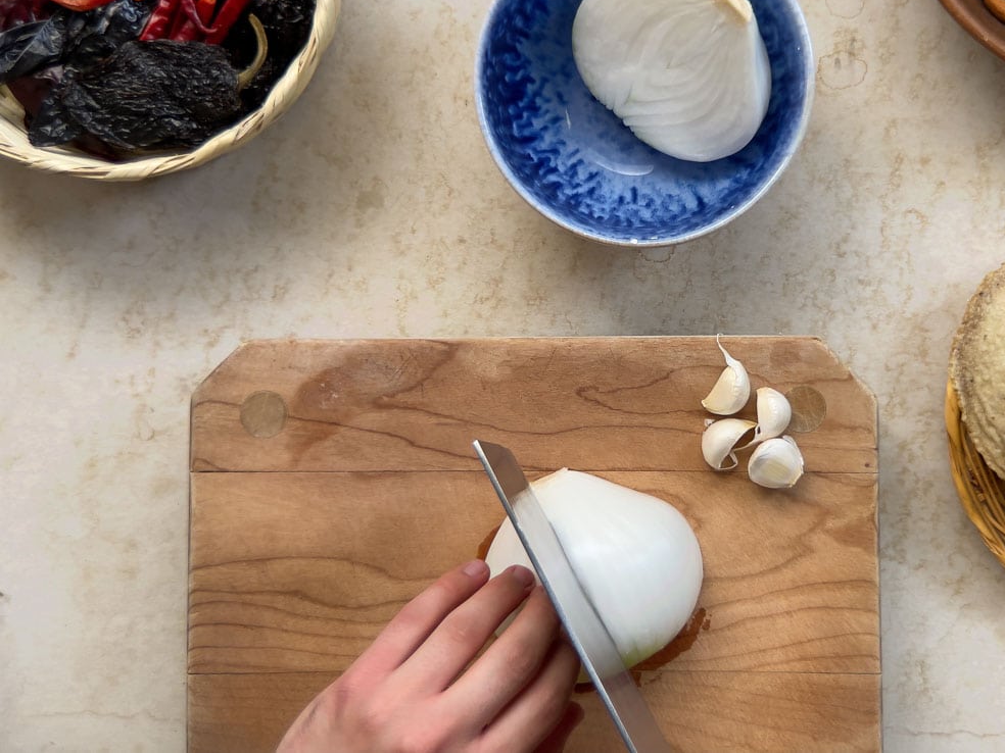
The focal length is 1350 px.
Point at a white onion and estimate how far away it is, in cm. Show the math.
Position in the image: (618, 557)
Endpoints: (532, 484), (688, 616)
Span in the image = sqrt((688 - 532)^2 + (616 - 484)^2) = 204 px
Physical span ≈ 8.7 cm
Depth = focal length * physical span / span in the image = 1350 * 8.7 / 204 = 57.6 cm
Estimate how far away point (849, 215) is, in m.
0.662
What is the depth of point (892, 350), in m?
0.662
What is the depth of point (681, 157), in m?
0.619
